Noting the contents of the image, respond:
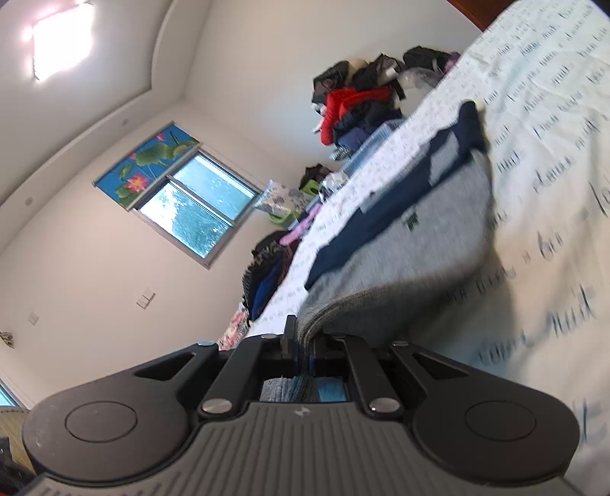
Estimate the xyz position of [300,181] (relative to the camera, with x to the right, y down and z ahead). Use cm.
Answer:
(-2.1, -87.2, 331.8)

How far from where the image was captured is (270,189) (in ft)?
9.449

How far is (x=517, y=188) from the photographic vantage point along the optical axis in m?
0.200

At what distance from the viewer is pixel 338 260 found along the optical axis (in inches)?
21.68

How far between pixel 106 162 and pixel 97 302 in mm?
1501

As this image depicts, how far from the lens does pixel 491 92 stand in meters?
0.331

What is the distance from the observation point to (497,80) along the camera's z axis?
12.75 inches

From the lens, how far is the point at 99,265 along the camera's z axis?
204.0cm

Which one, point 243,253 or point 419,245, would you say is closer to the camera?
point 419,245

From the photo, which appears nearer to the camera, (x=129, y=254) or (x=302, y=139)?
(x=129, y=254)

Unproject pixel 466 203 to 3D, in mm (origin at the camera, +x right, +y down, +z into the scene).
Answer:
(176, -55, 267)

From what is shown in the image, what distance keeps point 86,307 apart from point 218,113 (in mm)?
2630

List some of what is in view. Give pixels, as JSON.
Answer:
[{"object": "bedspread", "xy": [553, 126]}]

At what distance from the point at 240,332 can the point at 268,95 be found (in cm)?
252.8

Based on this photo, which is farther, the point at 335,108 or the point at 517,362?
the point at 335,108

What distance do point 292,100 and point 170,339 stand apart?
257.4 centimetres

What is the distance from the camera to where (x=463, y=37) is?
60.66 inches

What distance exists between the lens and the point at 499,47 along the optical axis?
37.0 centimetres
